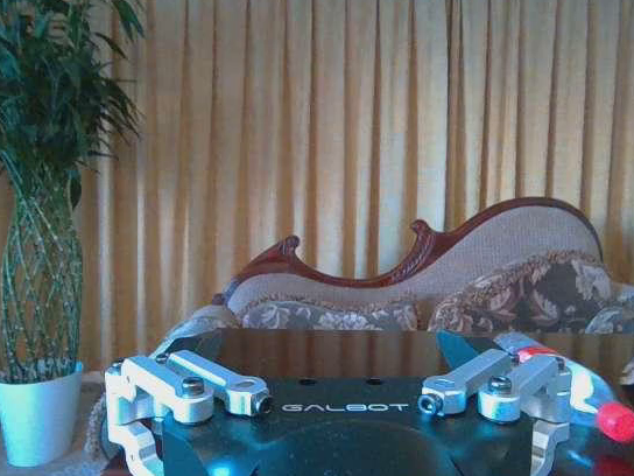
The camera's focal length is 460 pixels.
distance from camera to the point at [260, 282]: 194 cm.
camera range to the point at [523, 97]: 256 cm.
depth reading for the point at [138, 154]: 249 cm.
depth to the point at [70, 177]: 195 cm.
